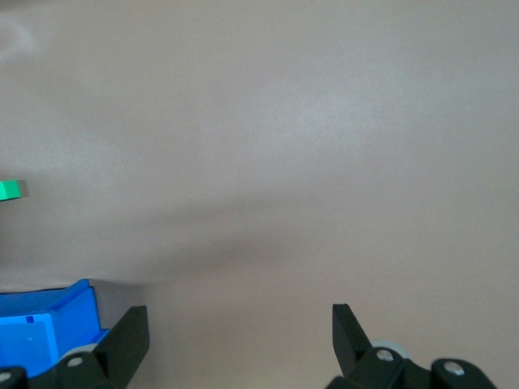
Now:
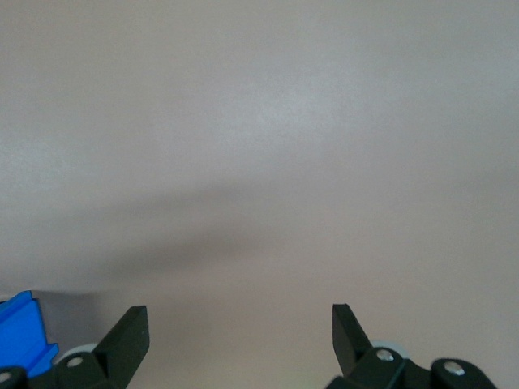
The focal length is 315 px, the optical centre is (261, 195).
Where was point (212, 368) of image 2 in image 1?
[250, 363]
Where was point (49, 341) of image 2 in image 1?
[102, 326]
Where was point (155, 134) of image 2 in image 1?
[201, 136]
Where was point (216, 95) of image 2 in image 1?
[260, 98]
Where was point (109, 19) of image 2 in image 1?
[163, 32]
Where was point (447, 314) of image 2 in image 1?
[496, 324]
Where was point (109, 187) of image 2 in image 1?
[159, 185]
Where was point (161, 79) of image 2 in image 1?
[208, 85]
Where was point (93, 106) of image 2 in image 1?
[147, 111]
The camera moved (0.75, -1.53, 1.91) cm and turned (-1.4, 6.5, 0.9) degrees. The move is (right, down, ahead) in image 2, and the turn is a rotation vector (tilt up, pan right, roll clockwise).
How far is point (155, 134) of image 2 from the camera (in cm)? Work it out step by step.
Match in image 1: (201, 136)
Lens distortion: small
Without the rotation = (201, 136) rotated by (1.4, -6.5, -0.9) degrees = (162, 127)
Shift in x = 162 - 155 = 7 px, too small to triangulate
Estimated depth ≈ 57.4 cm
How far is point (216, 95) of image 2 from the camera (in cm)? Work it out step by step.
Match in image 1: (260, 98)
Lens distortion: small
Without the rotation = (260, 98) rotated by (1.4, -6.5, -0.9) degrees = (222, 89)
Shift in x = 222 - 216 = 6 px, too small to triangulate
Estimated depth ≈ 56.9 cm
